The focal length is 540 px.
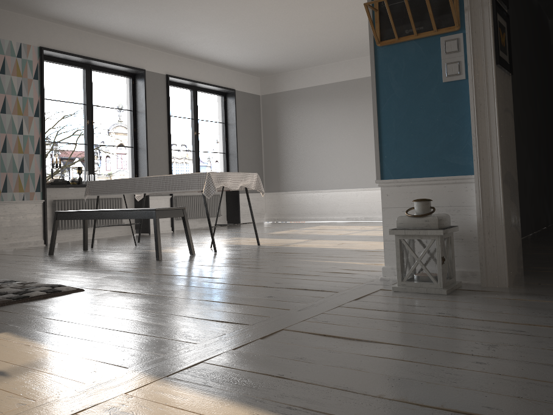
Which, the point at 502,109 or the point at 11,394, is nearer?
the point at 11,394

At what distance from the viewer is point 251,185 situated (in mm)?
5790

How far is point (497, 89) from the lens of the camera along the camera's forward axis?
2.86 metres

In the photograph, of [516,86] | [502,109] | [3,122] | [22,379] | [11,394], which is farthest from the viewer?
[3,122]

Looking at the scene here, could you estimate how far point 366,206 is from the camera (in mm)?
9858

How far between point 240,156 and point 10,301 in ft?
25.4

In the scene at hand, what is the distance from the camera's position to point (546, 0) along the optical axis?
714 centimetres

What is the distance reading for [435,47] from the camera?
3.04m

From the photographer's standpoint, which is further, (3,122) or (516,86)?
(3,122)

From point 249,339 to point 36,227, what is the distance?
5.74 metres

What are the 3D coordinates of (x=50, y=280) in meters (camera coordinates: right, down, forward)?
(-1.58, 0.51, 3.79)

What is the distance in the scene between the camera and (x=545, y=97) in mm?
7289

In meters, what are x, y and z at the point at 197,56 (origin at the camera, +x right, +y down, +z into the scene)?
(-1.38, -2.62, 9.22)

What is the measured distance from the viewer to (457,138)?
3.00 metres

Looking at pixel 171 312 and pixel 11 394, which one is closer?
pixel 11 394

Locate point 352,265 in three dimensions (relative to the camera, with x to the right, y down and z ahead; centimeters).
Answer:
(56, 42, 397)

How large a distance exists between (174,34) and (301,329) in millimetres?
6693

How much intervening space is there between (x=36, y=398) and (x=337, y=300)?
152cm

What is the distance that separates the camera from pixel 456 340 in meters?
1.93

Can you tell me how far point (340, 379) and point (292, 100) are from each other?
946 centimetres

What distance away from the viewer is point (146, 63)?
849cm

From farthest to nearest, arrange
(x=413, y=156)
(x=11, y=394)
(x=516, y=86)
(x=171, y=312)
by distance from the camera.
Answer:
(x=516, y=86), (x=413, y=156), (x=171, y=312), (x=11, y=394)

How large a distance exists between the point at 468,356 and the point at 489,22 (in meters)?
1.90
